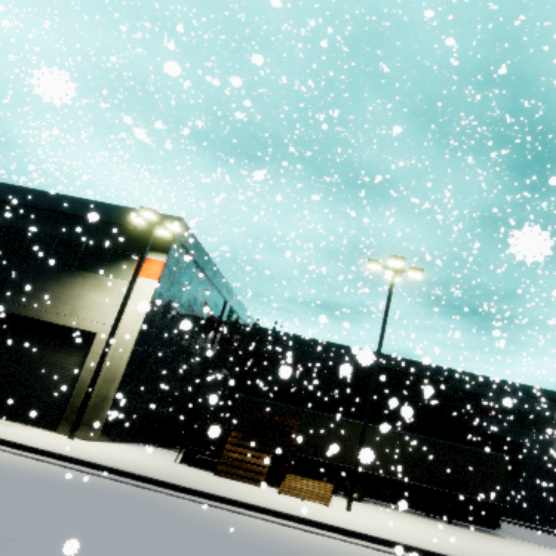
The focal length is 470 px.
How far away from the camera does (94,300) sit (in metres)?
24.0

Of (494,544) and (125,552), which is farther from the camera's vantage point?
(494,544)

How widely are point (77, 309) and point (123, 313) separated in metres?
2.27

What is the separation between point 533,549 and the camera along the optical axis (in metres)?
19.0

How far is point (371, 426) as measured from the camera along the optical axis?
1032 inches

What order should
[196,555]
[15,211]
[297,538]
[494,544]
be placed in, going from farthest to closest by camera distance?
1. [15,211]
2. [494,544]
3. [297,538]
4. [196,555]

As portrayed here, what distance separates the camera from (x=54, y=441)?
18073 millimetres

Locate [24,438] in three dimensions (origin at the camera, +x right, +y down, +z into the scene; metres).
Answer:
(-8.29, 5.35, 17.00)

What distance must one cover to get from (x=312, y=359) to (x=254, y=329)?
5942 mm

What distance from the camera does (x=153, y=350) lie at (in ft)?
83.0

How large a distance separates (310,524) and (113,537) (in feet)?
21.7

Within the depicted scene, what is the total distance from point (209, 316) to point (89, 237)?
981 cm

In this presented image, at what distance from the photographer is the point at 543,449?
37846 mm

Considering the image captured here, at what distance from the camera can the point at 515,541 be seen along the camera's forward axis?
800 inches

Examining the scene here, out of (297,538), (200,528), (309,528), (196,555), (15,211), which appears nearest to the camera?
(196,555)

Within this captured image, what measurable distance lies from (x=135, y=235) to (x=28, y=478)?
48.3ft

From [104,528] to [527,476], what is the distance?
39259 mm

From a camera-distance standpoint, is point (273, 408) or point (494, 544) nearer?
point (494, 544)

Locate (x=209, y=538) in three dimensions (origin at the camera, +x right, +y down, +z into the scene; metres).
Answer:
(-1.31, 5.27, 9.88)

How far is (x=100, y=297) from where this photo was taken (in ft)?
78.7

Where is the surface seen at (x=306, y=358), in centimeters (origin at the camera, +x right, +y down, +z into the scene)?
(281, 742, 4359)

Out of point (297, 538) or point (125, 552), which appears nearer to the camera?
point (125, 552)

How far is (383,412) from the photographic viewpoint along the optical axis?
30.8 metres
